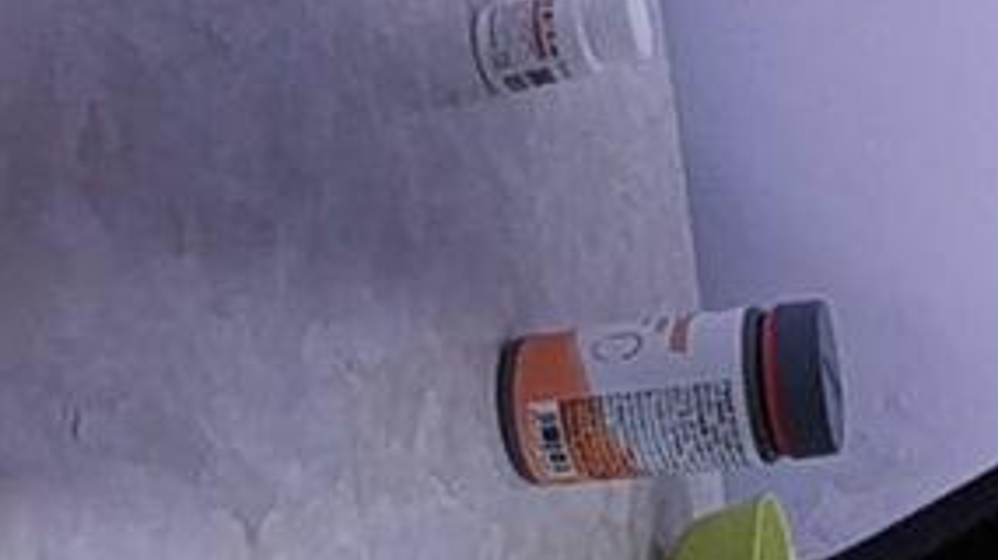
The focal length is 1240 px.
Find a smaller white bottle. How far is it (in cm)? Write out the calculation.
Position in the image: (541, 40)
Edge pixels: (478, 57), (651, 10)
Size in the image = sqrt((651 - 478)^2 + (57 - 10)^2) = 179 px
True size: about 6.4 cm
Depth = focal length * true size / size in the image = 1240 * 6.4 / 179 = 44.3 cm
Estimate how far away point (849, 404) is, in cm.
78.3
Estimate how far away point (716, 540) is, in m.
0.556
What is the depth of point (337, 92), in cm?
33.2
